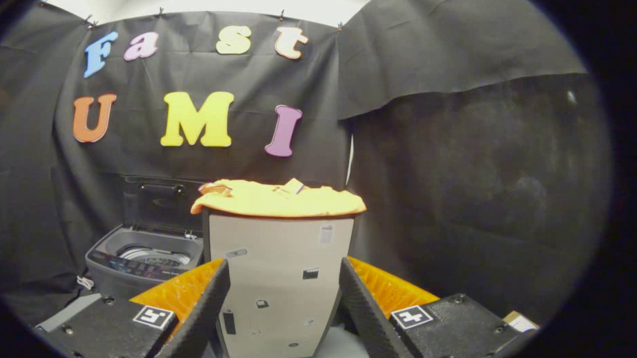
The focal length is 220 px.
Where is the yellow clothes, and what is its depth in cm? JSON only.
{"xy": [278, 199], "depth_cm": 55.4}
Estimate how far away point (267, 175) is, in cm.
112.7
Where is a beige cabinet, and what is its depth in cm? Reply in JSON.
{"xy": [282, 282], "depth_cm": 52.6}
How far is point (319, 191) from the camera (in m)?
0.668
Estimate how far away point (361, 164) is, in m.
1.026
